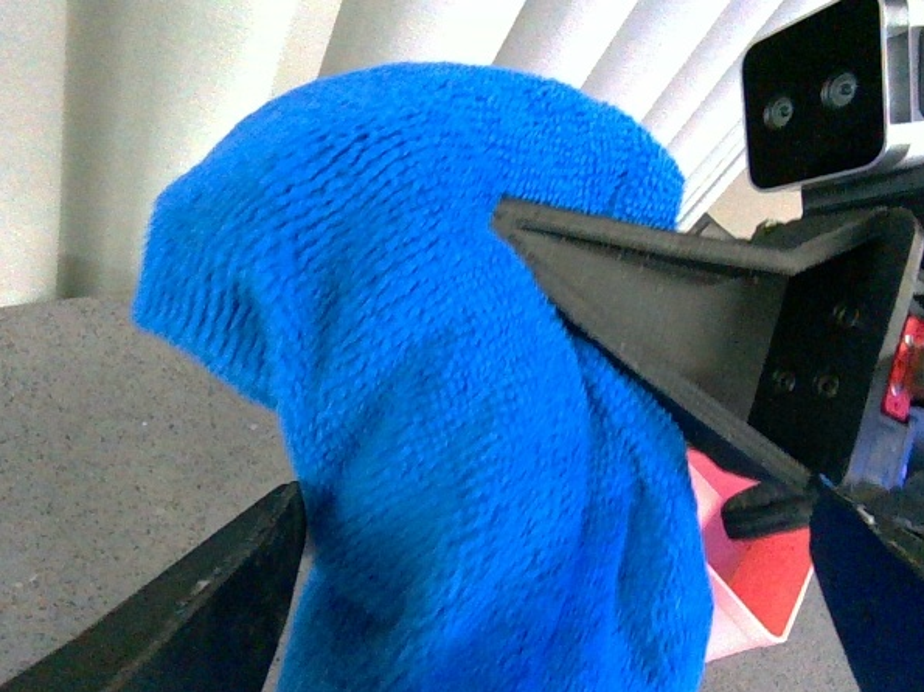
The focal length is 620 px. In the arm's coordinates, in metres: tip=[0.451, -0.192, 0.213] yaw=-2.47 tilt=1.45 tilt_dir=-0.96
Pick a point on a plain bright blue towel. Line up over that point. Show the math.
Plain bright blue towel: at (505, 590)
Spot straight below the gripper: (550, 512)
Offset right in the picture: about -0.006 m
Offset up in the picture: about -0.013 m
Picture right, in the arm's axes = (cos(yaw), sin(yaw)) = (cos(-2.47), sin(-2.47)) = (-0.783, -0.622)
Picture up, in the arm's axes = (-sin(yaw), cos(yaw)) = (0.622, -0.783)
Move = offset right * picture right + offset up * picture up = -0.006 * (-0.783, -0.622) + (-0.013) * (0.622, -0.783) = (-0.003, 0.014) m
Goal = tip + move = (0.451, -0.192) + (-0.003, 0.014) = (0.448, -0.178) m
Distance to move = sqrt((-0.003)^2 + 0.014^2) = 0.014 m
Lined up already (within 0.02 m)? 0.014 < 0.02, so yes
